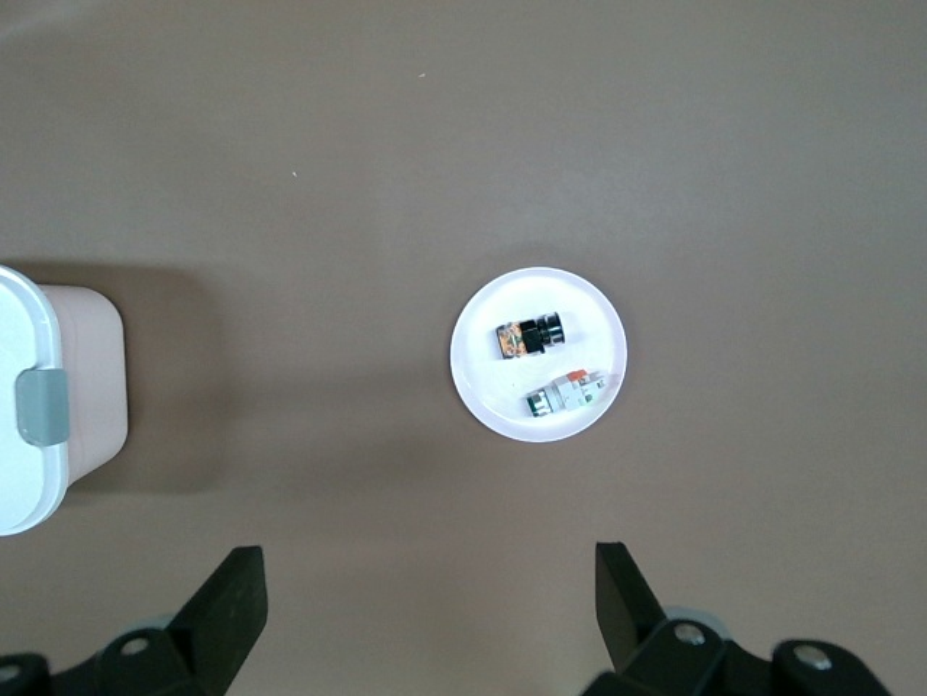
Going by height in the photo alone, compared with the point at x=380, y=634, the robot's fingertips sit higher.
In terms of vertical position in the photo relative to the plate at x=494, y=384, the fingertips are further down.
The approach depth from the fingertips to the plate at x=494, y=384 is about 17.4 inches.
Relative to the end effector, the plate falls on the right.
